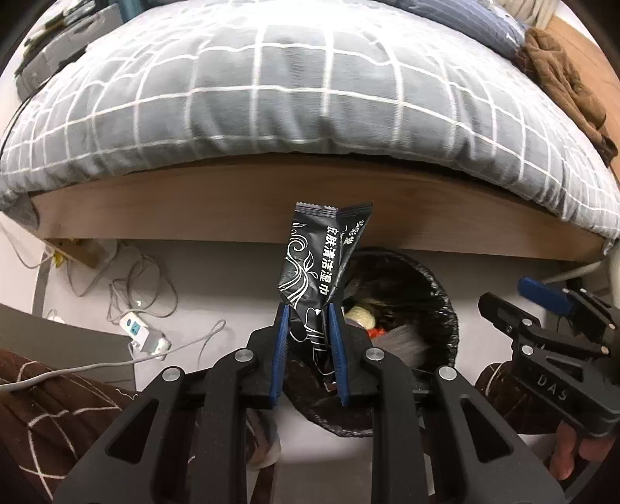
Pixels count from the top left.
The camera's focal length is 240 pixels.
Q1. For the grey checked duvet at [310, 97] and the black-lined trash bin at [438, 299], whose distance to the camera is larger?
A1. black-lined trash bin

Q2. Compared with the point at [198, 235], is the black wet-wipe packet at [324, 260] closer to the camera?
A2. Yes.

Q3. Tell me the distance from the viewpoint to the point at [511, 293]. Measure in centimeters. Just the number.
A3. 60.6

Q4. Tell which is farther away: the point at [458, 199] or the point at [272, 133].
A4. point at [458, 199]

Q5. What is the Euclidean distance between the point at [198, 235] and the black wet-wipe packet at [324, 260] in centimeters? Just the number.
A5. 25.9

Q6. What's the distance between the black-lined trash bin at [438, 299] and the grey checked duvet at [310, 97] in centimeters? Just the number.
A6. 33.6

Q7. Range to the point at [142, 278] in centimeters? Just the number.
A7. 55.5

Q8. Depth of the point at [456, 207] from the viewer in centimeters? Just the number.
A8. 23.9

